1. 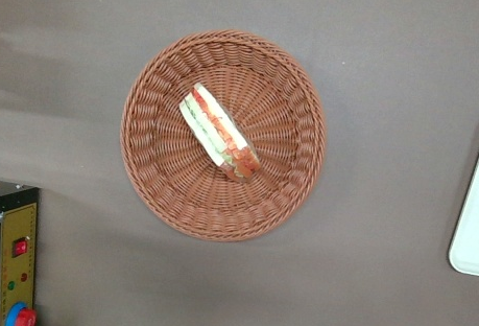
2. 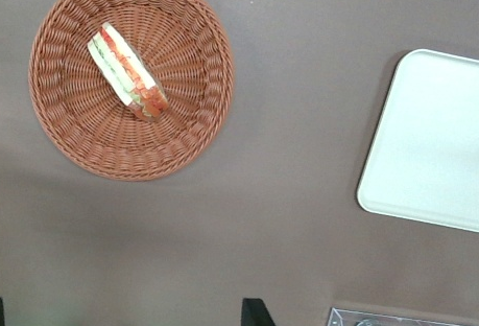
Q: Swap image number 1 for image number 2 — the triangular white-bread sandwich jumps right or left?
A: Left
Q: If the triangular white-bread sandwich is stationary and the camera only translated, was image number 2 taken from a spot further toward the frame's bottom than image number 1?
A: Yes
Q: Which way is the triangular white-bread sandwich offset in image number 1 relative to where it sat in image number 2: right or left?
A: Right
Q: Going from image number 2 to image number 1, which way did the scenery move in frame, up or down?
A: Down
